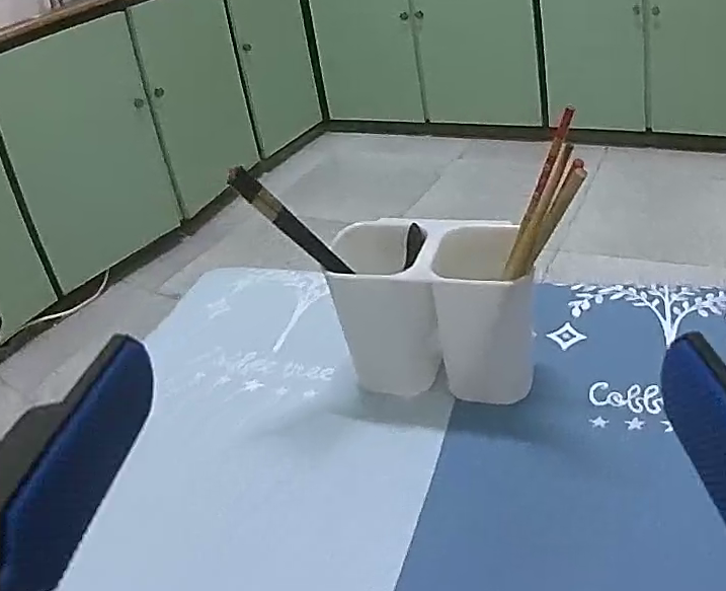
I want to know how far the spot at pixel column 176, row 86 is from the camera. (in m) 1.792 m
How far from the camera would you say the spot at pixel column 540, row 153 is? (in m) 2.000 m
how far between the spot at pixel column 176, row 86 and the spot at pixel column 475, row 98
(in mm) 1051 mm
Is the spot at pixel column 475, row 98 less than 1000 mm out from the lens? nope
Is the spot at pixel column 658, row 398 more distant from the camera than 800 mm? nope
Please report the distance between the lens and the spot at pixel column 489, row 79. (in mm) 2053 mm
